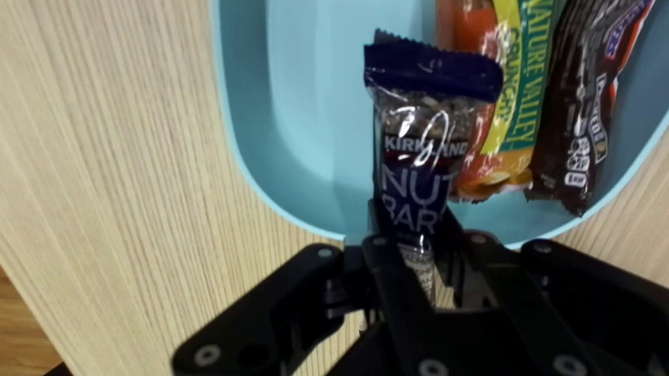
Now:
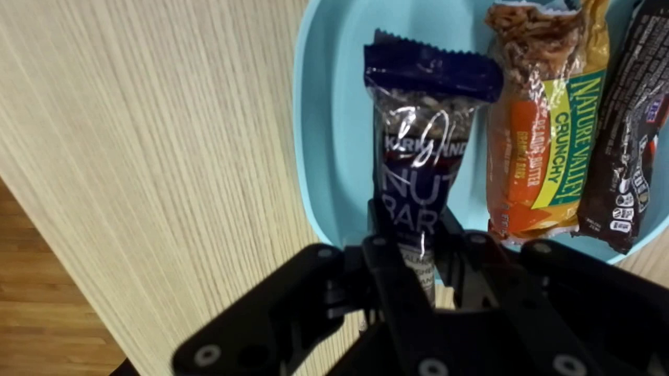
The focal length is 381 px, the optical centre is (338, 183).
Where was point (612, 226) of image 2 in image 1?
[567, 181]
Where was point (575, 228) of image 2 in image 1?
[528, 186]
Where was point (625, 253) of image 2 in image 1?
[581, 215]
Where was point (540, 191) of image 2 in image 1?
[488, 131]
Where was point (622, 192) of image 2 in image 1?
[577, 135]
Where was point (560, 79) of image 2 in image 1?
out of view
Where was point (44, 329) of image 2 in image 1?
out of view
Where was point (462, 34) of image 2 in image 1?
out of view
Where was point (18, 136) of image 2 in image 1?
out of view
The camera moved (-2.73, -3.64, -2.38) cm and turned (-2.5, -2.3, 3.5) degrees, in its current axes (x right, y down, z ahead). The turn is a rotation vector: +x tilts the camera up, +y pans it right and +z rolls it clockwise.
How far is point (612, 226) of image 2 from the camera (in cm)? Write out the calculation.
In image 1: (567, 181)
Lens distortion: small
Corrected for the turn = (567, 181) rotated by (2.5, 2.3, -3.5) degrees = (588, 149)
Shift in y = 149 - 226 = -77 px
Pixels from centre = 149 - 183 = -34 px
Depth = (focal length * move down - pixels from centre * move ahead) / shift = (381 * (-3.64) - (-34) * (-2.38)) / (-77) = (-1386.84 - 80.92) / (-77) = -1467.76 / (-77) = 19.1 cm
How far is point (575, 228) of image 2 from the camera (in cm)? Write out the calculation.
In image 1: (528, 186)
Lens distortion: small
Corrected for the turn = (528, 186) rotated by (2.5, 2.3, -3.5) degrees = (547, 157)
Shift in y = 157 - 228 = -71 px
Pixels from centre = 157 - 183 = -26 px
Depth = (focal length * move down - pixels from centre * move ahead) / shift = (381 * (-3.64) - (-26) * (-2.38)) / (-71) = (-1386.84 - 61.88) / (-71) = -1448.72 / (-71) = 20.4 cm
